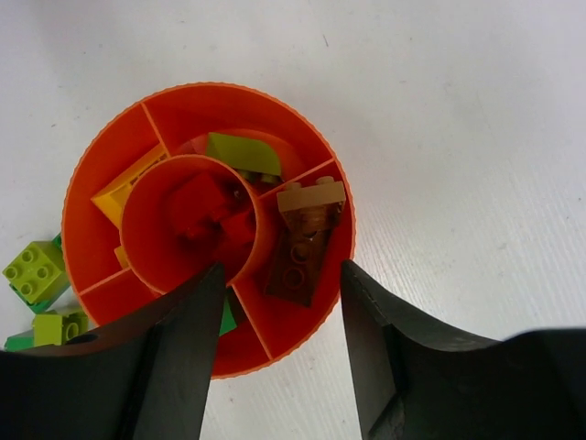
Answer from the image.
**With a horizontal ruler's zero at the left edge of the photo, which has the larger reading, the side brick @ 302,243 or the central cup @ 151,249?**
the side brick

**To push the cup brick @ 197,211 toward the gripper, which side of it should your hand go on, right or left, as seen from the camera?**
left

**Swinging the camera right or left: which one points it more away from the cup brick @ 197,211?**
right

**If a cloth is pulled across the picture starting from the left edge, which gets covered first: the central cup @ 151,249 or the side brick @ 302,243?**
the central cup

